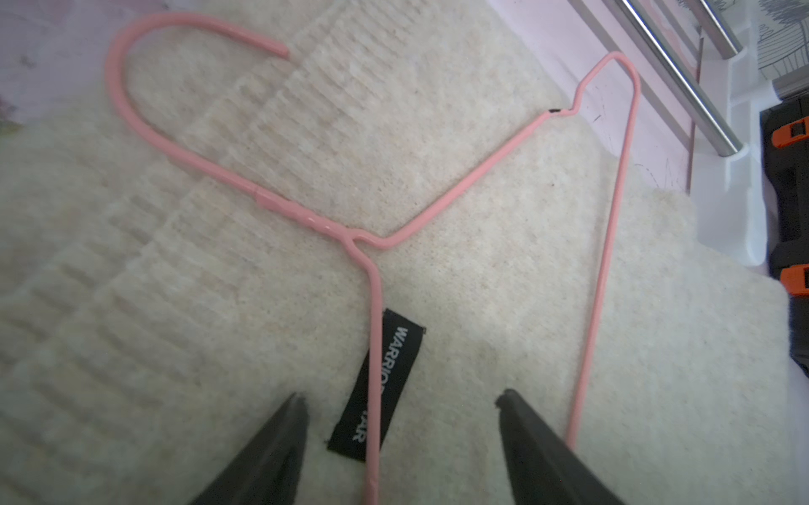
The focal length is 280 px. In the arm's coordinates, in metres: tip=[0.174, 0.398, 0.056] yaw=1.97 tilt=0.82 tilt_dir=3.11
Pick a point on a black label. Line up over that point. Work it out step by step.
Black label: at (398, 350)
Going straight down, the gripper lands at: (392, 402)
Error right in the image ~ 0.002 m
Error up in the image ~ 0.018 m
Image right, in the arm's axes = (cos(yaw), sin(yaw)) = (cos(1.97), sin(1.97)) = (-0.389, 0.921)
Image up, in the arm's axes = (-sin(yaw), cos(yaw)) = (-0.921, -0.389)
Move = error right * image right + error up * image up = 0.002 * (-0.389, 0.921) + 0.018 * (-0.921, -0.389) = (-0.017, -0.005) m
New position = tip + move = (0.174, 0.398) + (-0.017, -0.005) = (0.157, 0.393) m
Length of the move = sqrt((-0.017)**2 + (-0.005)**2) = 0.018 m
Lined up to begin with (within 0.02 m)? 0.018 < 0.02, so yes
